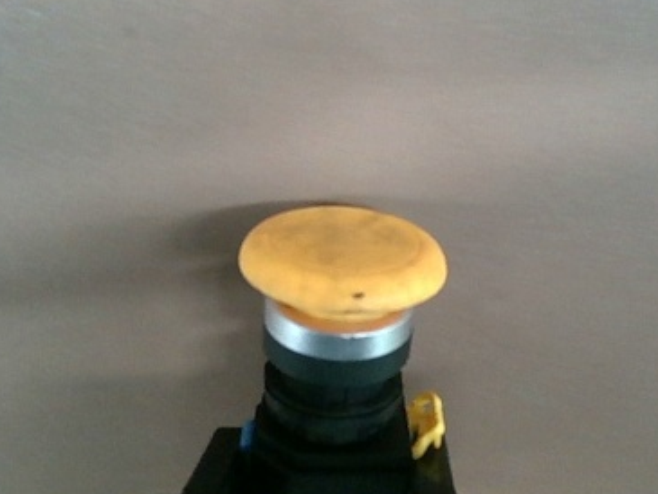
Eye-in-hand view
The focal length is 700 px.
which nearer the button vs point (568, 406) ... The button
